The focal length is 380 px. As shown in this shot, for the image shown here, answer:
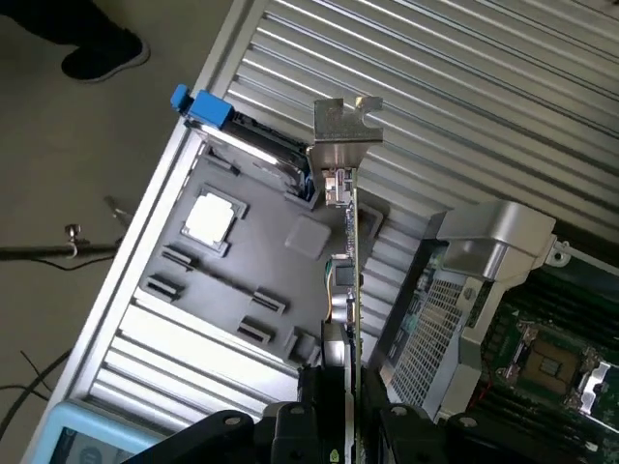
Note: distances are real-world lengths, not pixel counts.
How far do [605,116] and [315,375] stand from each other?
49.2 cm

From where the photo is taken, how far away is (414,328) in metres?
0.371

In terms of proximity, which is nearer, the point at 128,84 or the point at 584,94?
the point at 584,94

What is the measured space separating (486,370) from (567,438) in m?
0.110

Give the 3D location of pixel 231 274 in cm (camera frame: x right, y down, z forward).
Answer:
(-8.6, 4.2, 42.3)

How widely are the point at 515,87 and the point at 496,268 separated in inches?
10.99

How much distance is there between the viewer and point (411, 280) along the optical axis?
41.3 centimetres

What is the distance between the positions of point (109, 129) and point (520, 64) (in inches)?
48.87

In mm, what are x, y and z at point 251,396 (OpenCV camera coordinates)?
(-64, 181, 427)

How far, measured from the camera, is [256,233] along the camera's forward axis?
425mm

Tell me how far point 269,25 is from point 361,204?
0.782 ft

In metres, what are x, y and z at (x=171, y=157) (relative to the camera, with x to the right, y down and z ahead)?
(-0.156, -0.090, 0.430)

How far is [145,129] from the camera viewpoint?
1259 millimetres

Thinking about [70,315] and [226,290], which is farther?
[70,315]

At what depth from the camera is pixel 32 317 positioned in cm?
125.1

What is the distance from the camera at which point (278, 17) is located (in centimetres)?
43.8

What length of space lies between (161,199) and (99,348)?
182mm

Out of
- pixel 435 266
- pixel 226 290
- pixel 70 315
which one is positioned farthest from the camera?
pixel 70 315

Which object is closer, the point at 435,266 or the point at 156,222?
the point at 435,266

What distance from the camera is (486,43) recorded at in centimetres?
43.5

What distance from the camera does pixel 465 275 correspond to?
1.010ft

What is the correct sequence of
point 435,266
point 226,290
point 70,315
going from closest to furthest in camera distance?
point 435,266 → point 226,290 → point 70,315

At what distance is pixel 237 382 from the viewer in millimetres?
427
